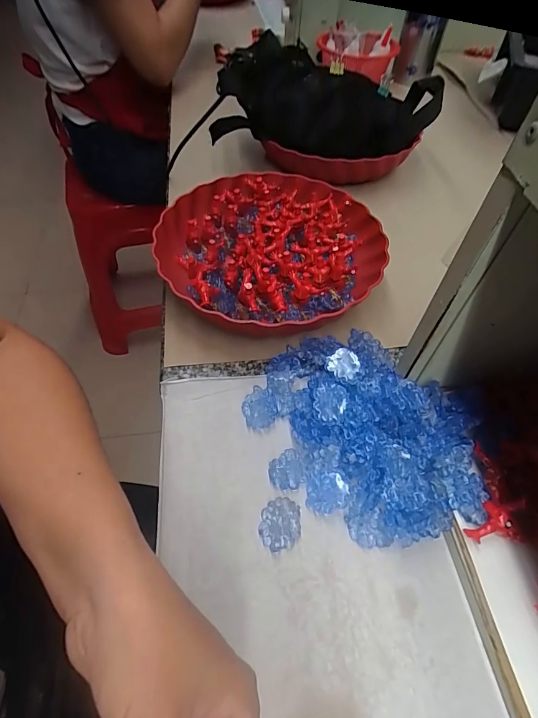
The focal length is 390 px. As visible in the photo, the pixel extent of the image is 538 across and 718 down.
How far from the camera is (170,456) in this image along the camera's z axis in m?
0.327

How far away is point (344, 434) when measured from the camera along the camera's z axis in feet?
1.062

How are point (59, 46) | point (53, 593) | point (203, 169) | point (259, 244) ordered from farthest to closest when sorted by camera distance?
point (59, 46)
point (203, 169)
point (259, 244)
point (53, 593)

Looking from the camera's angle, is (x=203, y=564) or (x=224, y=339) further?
(x=224, y=339)

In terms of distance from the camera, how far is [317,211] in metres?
0.450

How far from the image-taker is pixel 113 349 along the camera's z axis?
128.8 cm

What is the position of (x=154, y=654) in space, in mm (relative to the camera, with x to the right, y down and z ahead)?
(-44, 113, 149)

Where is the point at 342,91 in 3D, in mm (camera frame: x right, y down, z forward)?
(106, -383, 558)

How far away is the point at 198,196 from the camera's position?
465 millimetres

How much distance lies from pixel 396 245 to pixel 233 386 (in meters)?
0.447

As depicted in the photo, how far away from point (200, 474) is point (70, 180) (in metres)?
1.000

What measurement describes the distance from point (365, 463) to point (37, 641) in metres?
0.254

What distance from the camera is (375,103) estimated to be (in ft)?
1.857

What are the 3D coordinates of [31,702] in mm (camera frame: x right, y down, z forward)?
(-150, 216, 245)

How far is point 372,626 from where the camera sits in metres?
0.264

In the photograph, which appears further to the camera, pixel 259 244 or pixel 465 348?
pixel 259 244

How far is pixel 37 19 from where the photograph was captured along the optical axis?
2.097 feet

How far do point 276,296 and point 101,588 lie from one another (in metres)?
0.260

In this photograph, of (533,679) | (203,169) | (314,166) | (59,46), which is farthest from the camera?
(59,46)

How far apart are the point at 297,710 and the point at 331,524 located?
112 mm

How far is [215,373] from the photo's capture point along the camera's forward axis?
37.4 centimetres

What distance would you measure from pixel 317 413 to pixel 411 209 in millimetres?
450

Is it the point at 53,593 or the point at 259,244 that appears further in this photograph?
the point at 259,244
